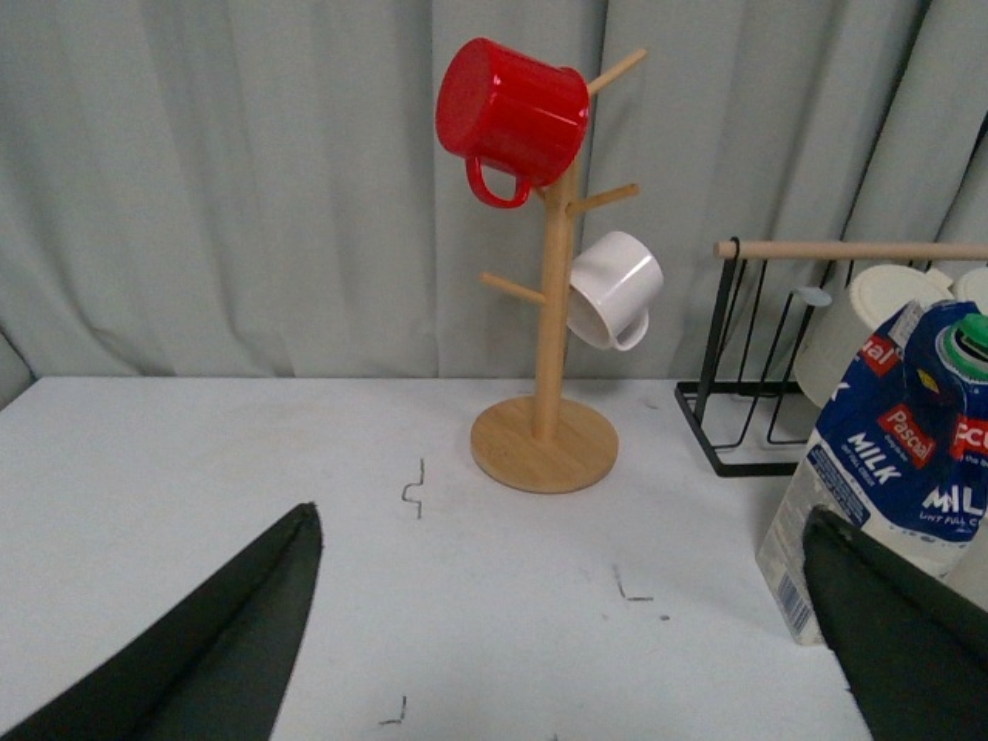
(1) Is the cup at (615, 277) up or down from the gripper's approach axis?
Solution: down
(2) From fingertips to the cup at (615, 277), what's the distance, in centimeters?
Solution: 38.0
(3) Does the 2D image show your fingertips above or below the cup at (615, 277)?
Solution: below
